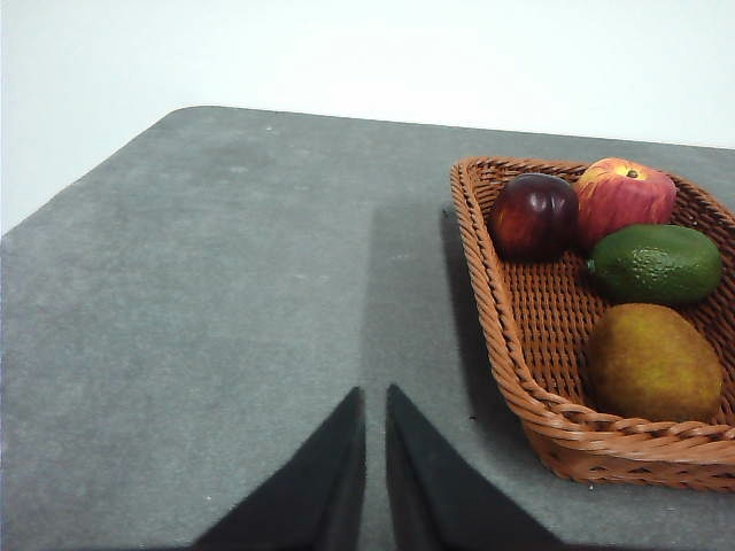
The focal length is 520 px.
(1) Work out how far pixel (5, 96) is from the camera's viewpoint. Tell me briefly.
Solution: Roughly 69.2 cm from the viewpoint.
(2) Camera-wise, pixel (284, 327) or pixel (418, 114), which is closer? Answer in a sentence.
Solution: I'd say pixel (284, 327).
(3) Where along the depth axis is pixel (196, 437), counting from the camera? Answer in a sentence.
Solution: That's 25.0 cm.
